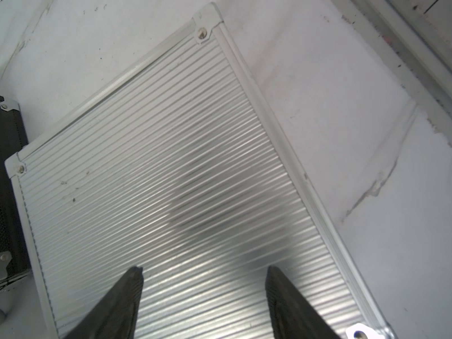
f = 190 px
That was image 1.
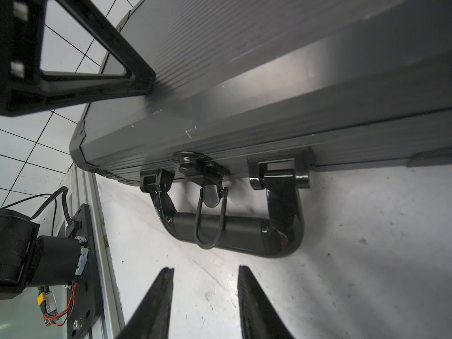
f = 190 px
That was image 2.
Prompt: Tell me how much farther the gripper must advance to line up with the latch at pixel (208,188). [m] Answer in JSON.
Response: {"estimate_m": 0.073}

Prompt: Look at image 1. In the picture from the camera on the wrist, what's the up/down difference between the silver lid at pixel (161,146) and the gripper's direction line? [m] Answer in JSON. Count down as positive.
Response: {"down_m": -0.041}

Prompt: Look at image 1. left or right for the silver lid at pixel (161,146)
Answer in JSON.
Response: {"estimate": "left"}

